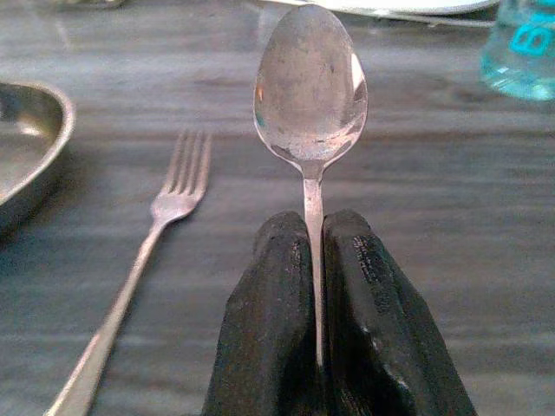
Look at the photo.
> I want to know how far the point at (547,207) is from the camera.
Approx. 16.1 centimetres
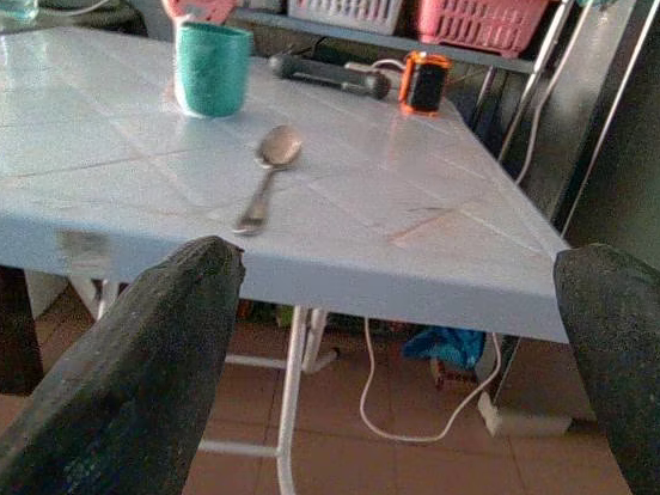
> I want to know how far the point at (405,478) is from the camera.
Approx. 99.0 centimetres
